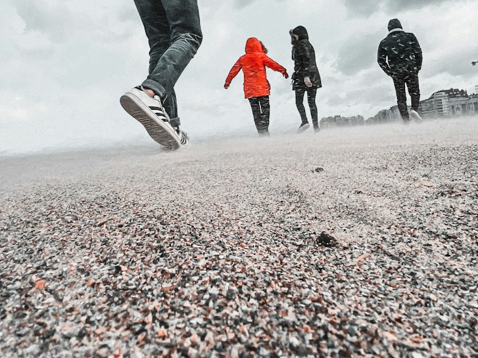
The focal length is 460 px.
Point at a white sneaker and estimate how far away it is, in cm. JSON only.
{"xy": [150, 116], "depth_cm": 221.9}
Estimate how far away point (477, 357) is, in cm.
82.6
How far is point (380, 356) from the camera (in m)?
0.83
